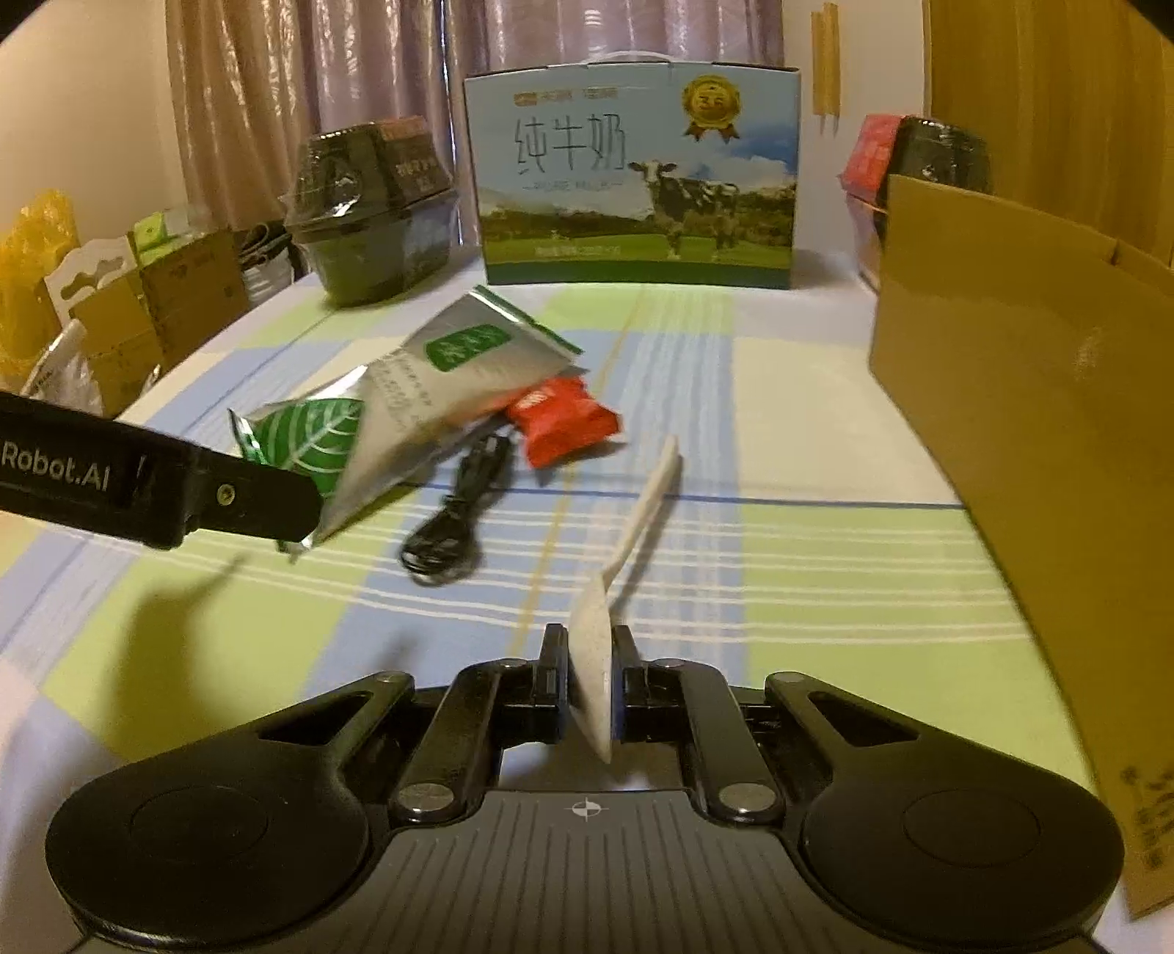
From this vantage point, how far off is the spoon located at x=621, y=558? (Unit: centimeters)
20.0 cm
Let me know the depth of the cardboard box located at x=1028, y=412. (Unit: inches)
6.1 in
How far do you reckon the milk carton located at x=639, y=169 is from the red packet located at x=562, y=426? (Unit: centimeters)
28.0 cm
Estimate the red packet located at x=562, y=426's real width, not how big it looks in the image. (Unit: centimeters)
3.8 cm
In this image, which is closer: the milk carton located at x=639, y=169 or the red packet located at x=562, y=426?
the red packet
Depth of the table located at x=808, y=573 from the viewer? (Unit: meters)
0.192 m
